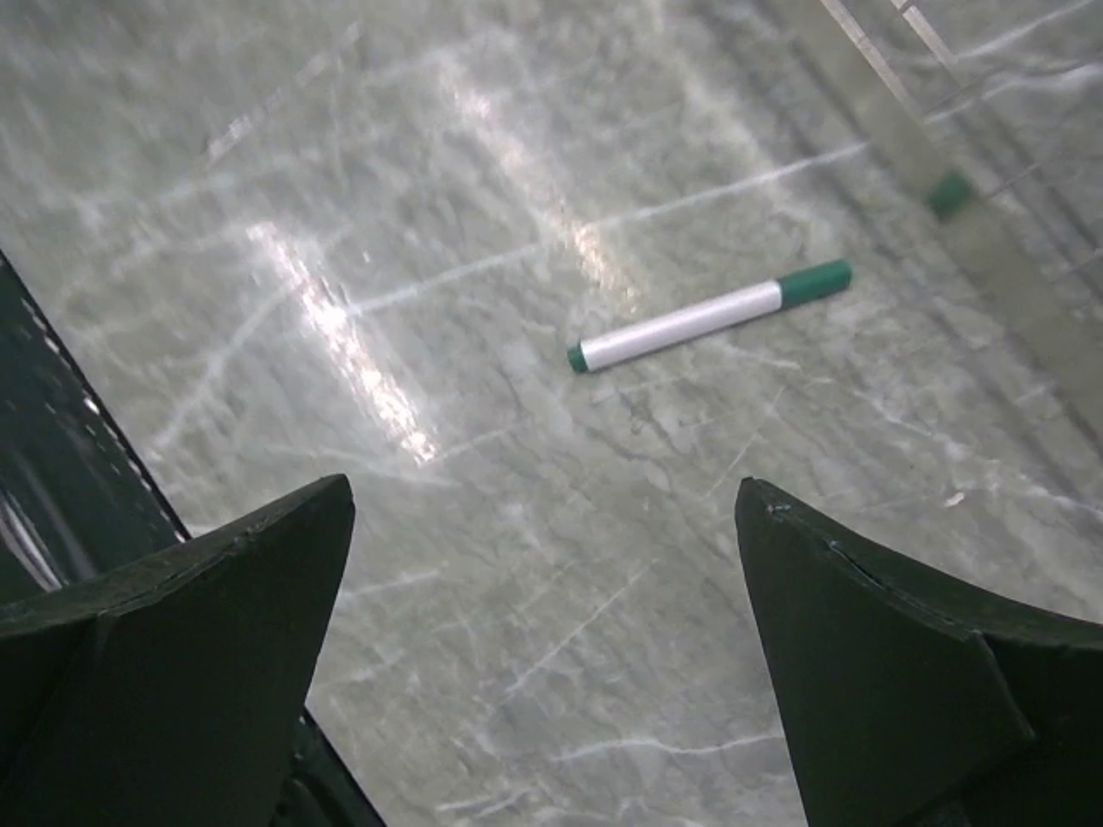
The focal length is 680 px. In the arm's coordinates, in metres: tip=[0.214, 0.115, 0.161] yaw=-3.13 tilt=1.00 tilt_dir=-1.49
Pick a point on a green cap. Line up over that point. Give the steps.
Green cap: pixel (805, 285)
Where the gripper would land: (597, 492)
Gap right in the image ≈ 0.090 m
Gap up in the image ≈ 0.086 m
Image right, in the arm's axes = (cos(yaw), sin(yaw)) = (cos(-3.13), sin(-3.13)) = (-1.000, -0.012)
Image up, in the arm's axes = (-sin(yaw), cos(yaw)) = (0.012, -1.000)
Move = gap right × image right + gap up × image up = 0.090 × (-1.000, -0.012) + 0.086 × (0.012, -1.000) = (-0.089, -0.087) m
New position = tip + move = (0.214, 0.115) + (-0.089, -0.087) = (0.125, 0.028) m
Length of the move = √((-0.089)² + (-0.087)²) = 0.124 m
Lined up to begin with (within 0.02 m)? 0.124 ≥ 0.02, so no
